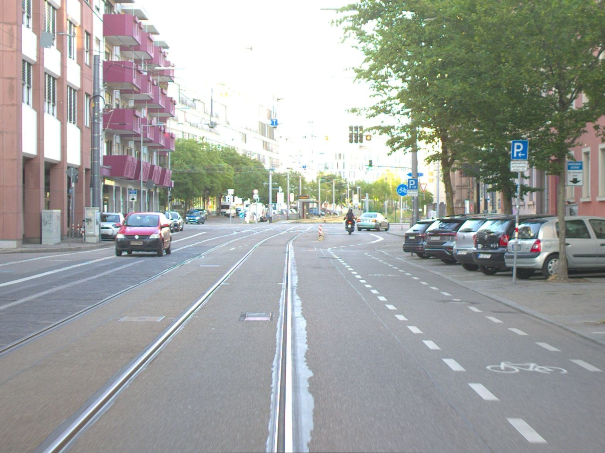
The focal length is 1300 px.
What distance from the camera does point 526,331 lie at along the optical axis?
1731 cm

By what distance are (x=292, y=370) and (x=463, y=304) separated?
10.1 m

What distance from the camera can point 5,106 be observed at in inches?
2050

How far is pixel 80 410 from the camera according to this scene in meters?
9.83

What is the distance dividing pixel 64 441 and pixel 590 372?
6.11 meters

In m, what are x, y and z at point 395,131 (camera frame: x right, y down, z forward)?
(3.38, -3.42, 46.91)

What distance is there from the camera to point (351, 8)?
36844mm

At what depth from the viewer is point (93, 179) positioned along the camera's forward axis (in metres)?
69.1

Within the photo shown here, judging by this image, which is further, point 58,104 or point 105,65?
point 105,65

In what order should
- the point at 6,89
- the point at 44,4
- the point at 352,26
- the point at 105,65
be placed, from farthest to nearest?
the point at 105,65 → the point at 44,4 → the point at 6,89 → the point at 352,26

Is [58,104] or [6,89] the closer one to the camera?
[6,89]

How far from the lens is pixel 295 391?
11273mm

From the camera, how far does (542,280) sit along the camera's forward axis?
2843 cm

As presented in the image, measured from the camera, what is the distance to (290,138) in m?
62.5

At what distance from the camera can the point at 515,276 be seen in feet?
100

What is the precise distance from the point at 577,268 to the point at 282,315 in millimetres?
11020

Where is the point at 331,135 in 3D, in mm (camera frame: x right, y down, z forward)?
(1703, -5301, 75958)

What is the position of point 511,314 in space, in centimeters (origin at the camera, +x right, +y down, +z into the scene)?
(329, 137, 2043)

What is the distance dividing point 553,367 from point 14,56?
1664 inches

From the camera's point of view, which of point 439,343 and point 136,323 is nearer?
point 439,343

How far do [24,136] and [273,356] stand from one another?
40654 mm

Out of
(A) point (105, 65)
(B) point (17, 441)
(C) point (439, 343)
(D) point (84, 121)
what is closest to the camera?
(B) point (17, 441)

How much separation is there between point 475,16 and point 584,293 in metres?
7.02
